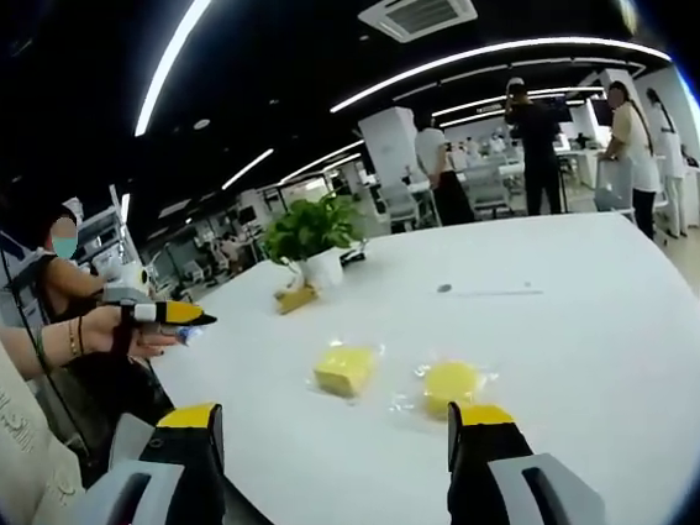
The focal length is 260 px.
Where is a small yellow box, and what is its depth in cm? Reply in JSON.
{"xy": [298, 298], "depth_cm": 85.6}
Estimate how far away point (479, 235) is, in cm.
85.7
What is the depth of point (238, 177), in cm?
532.3
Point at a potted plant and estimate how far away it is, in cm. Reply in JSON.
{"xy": [315, 229], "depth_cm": 84.0}
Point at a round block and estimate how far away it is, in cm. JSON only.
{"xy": [451, 384], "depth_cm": 30.5}
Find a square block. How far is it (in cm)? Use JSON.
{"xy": [347, 369], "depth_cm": 41.7}
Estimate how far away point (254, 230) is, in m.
5.773
